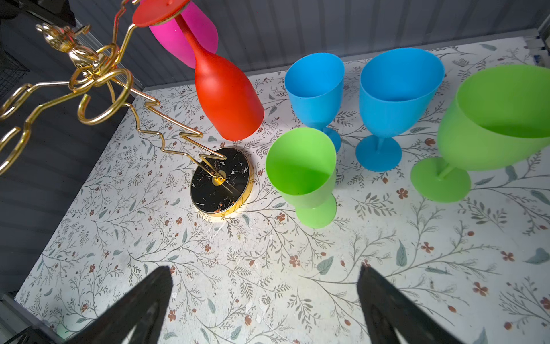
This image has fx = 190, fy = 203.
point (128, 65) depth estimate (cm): 75.0
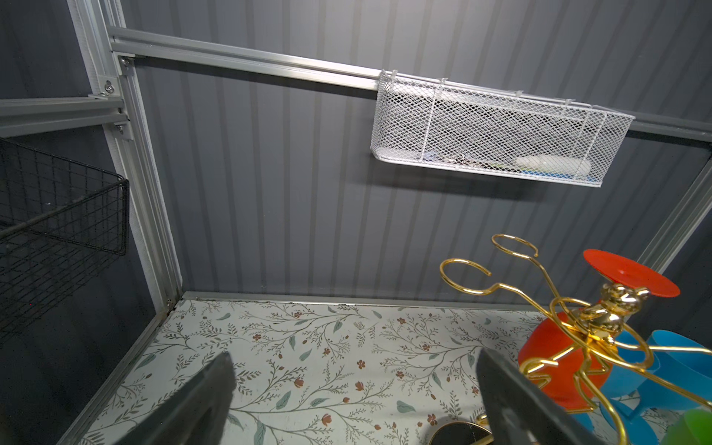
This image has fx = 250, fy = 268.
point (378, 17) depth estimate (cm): 40.6
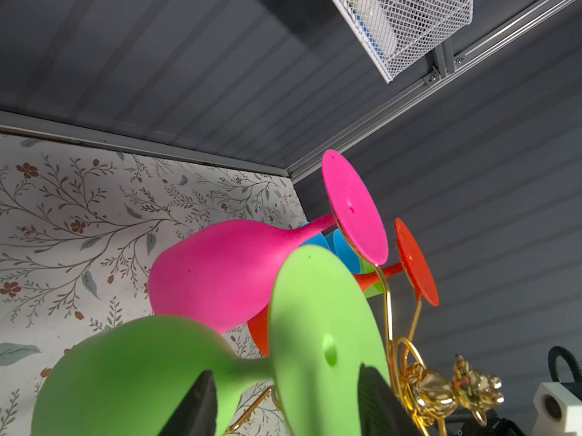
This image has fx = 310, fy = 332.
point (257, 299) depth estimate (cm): 23.6
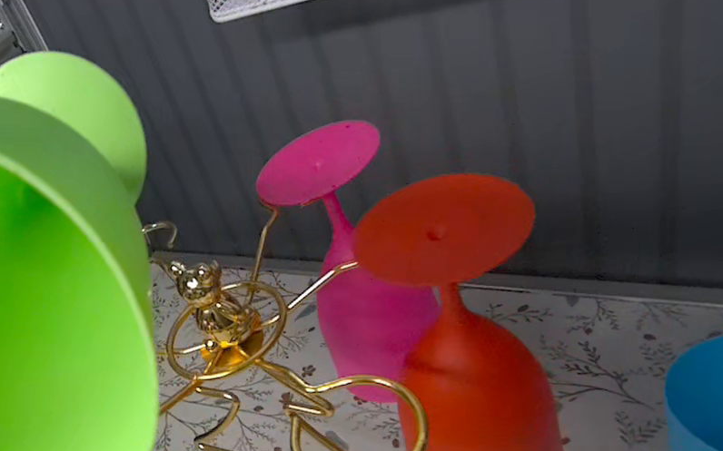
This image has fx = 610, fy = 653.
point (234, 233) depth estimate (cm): 91.2
